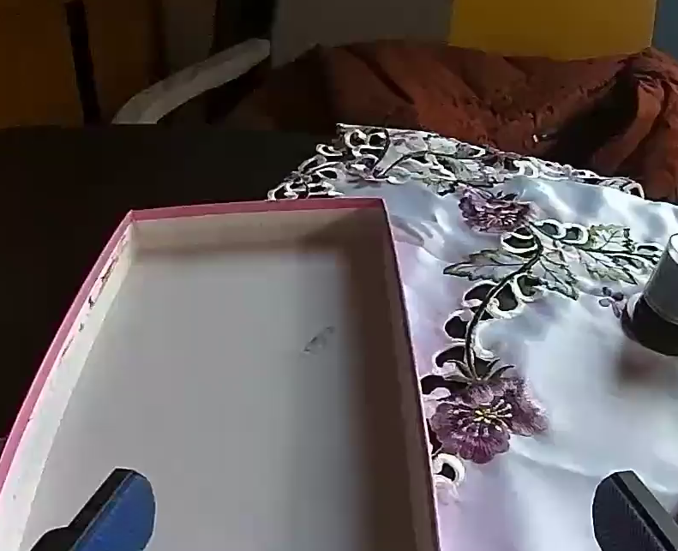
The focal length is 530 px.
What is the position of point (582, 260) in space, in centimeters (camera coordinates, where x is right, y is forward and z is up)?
(17.7, 35.7, 1.3)

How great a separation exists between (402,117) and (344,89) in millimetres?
131

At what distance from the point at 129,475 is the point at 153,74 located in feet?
4.902

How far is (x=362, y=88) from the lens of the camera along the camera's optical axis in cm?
74.5

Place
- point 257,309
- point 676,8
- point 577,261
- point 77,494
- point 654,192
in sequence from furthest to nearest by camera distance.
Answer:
point 676,8 → point 654,192 → point 577,261 → point 257,309 → point 77,494

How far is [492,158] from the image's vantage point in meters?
0.478

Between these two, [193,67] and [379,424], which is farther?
[193,67]

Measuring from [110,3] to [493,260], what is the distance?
1.243 metres

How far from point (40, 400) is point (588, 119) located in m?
0.698

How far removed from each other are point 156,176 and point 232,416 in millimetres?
307

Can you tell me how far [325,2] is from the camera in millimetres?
957

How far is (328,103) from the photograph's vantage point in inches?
30.20

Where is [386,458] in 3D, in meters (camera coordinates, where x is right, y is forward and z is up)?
(0.021, 0.225, -0.081)

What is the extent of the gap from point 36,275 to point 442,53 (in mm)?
716

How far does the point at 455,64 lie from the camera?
79.7 cm

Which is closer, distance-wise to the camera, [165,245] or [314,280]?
[314,280]

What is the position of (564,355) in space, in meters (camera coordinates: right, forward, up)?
(0.128, 0.279, -0.044)

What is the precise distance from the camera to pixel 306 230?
0.366m

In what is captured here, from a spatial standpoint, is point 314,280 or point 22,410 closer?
point 22,410

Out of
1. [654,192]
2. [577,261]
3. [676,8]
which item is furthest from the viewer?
[676,8]

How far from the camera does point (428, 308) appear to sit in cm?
31.8

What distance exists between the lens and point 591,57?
81.1cm

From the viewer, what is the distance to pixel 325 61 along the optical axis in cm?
82.9
